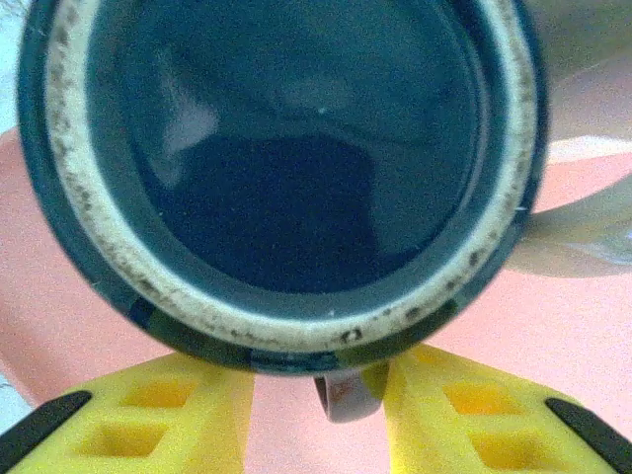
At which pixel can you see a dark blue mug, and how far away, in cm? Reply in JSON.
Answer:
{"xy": [297, 168], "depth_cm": 5.5}

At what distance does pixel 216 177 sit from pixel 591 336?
0.176m

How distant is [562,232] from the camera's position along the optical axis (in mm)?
68

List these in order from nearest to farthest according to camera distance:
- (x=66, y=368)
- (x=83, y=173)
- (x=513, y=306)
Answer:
(x=83, y=173), (x=66, y=368), (x=513, y=306)

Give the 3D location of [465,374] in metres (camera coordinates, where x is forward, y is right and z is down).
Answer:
(0.071, 0.028, 0.026)

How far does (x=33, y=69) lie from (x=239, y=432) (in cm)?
7.6

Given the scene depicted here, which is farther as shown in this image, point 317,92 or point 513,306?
point 513,306

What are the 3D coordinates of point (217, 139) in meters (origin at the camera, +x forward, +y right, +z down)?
(0.054, -0.013, -0.013)

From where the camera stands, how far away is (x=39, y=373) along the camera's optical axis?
0.416ft

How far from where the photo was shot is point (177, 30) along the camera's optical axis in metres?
0.051

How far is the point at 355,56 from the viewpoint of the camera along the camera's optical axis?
0.179ft

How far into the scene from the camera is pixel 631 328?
164 mm

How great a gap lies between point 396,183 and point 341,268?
1.5cm

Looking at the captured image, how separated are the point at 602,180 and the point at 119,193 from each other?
0.590 ft

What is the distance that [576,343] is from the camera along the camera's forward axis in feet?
0.527

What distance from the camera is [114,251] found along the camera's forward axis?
5.0 cm

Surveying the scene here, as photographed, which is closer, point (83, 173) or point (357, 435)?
point (83, 173)

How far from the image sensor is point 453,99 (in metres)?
0.057
